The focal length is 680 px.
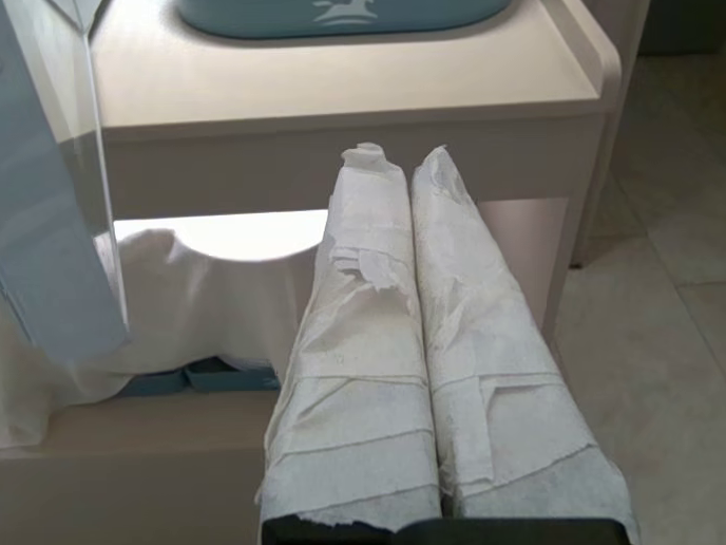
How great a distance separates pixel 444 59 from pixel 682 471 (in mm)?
1014

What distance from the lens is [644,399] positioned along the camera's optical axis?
1.366 meters

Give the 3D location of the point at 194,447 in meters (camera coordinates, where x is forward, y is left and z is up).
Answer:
(0.880, 0.215, -0.221)

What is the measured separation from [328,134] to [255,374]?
45.9 cm

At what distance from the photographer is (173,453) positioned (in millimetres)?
878

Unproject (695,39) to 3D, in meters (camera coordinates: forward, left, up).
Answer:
(2.240, -1.093, 0.766)

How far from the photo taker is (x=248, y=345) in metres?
0.853

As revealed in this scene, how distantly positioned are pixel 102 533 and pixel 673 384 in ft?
3.522

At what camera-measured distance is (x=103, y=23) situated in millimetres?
637

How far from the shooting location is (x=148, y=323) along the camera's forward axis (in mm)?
826

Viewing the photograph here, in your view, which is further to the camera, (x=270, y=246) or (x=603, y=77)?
(x=270, y=246)

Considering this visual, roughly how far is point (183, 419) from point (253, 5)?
547 millimetres

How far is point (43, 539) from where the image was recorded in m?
1.023

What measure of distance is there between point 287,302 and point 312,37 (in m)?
0.304

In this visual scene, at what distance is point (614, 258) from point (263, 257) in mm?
1088

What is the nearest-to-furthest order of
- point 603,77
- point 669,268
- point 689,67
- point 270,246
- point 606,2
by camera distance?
point 603,77
point 270,246
point 606,2
point 669,268
point 689,67

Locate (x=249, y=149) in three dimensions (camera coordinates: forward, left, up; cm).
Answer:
(53.7, 9.0, 9.7)

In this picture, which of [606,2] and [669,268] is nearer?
[606,2]

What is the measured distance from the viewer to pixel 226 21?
1.979ft

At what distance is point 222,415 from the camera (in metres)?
0.906

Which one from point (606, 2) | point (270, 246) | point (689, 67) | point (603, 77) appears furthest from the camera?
point (689, 67)

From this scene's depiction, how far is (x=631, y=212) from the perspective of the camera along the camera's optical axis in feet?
5.579

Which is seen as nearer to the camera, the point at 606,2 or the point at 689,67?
the point at 606,2
